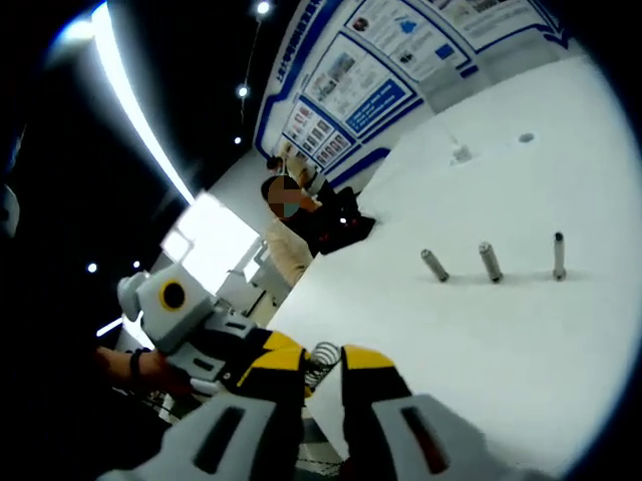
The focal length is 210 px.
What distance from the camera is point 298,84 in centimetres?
221.3

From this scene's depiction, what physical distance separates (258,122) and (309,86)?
172.6 centimetres

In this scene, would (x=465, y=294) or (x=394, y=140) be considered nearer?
(x=465, y=294)

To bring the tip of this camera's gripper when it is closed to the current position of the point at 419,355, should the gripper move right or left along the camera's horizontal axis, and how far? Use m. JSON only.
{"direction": "right", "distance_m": 0.107}

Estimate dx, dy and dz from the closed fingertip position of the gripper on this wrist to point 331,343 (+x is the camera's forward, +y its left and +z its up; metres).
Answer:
(0.224, -0.009, -0.108)

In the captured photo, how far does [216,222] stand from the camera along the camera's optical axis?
399.5 centimetres

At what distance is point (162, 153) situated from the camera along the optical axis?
168.4 centimetres

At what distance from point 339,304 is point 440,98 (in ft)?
6.17

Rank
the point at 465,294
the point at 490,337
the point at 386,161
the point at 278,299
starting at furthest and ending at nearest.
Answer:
the point at 278,299 → the point at 386,161 → the point at 465,294 → the point at 490,337

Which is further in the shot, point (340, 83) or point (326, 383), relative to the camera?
point (340, 83)

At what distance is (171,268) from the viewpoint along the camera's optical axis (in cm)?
15.2

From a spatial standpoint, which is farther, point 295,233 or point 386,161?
point 295,233

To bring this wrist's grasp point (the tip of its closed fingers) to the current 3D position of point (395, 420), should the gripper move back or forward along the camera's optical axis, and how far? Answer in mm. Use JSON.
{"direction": "back", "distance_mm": 82}

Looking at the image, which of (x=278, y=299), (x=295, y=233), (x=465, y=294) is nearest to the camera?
(x=465, y=294)

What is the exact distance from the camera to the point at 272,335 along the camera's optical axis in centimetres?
15.2

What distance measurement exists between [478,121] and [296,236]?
91.7cm

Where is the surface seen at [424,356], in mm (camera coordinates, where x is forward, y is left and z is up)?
(199, -115, -124)

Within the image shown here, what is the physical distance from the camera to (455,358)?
0.542 ft

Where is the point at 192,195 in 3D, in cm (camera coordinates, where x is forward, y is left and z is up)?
(345.5, 259.6, 103.3)

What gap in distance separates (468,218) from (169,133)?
3.54m

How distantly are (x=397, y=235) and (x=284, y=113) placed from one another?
337.9 cm

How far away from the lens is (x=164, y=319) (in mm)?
131

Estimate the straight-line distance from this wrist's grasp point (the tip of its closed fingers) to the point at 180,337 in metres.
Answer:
0.14

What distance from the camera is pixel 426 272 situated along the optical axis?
29.1 cm

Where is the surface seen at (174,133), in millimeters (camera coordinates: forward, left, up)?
(2229, 2281, 1742)

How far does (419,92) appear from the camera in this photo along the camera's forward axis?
4.993 ft

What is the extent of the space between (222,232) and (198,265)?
0.86 m
